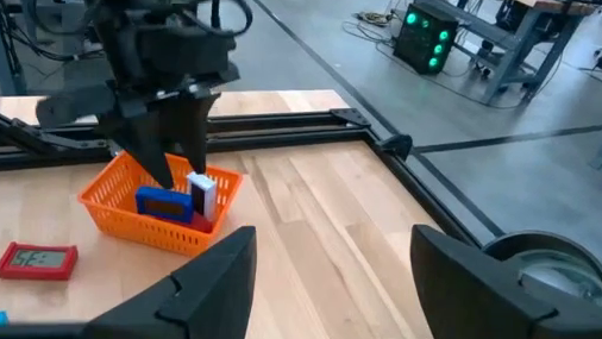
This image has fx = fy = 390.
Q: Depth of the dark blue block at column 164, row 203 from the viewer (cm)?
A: 43.3 centimetres.
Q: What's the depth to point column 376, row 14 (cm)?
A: 445.0 centimetres.
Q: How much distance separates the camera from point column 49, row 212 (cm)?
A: 44.8 centimetres.
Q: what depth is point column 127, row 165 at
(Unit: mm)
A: 481 millimetres.
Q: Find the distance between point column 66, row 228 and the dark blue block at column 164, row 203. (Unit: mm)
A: 117 millimetres.
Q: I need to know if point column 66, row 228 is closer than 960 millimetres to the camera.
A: Yes.
